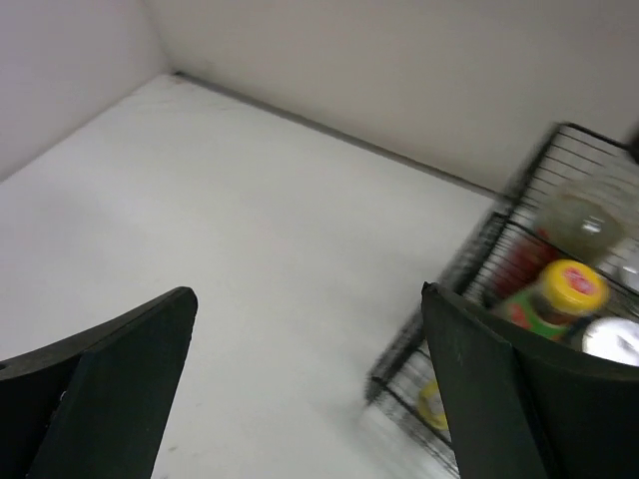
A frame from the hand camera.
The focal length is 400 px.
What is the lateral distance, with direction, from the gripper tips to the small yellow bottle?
Right by 10.0 cm.
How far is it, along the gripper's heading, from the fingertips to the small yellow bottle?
Approx. 3.2 cm.
